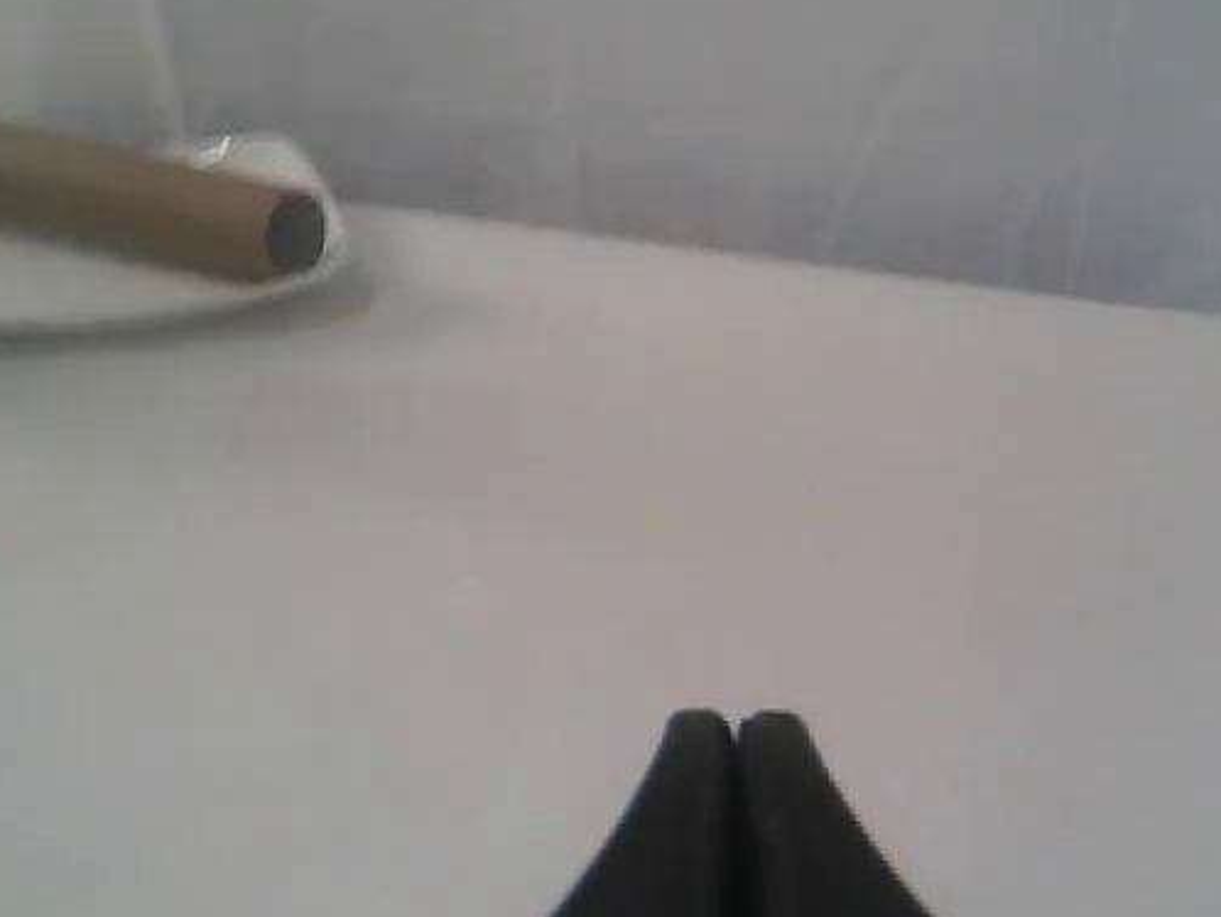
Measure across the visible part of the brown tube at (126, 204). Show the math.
Real span ≈ 4.7 cm
Endpoints: (116, 250), (137, 154)
Span in the image = √((137 − 116)² + (250 − 154)²) = 98 px
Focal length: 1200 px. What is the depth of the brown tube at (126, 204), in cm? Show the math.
Depth = focal length × real span / span in the image = 1200 × 4.7 / 98 = 57.6 cm
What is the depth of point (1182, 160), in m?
0.653
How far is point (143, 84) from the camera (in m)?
0.727
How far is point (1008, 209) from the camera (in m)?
0.682
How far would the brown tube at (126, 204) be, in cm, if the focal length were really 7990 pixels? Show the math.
Depth = focal length × real span / span in the image = 7990 × 4.7 / 98 = 383.2 cm
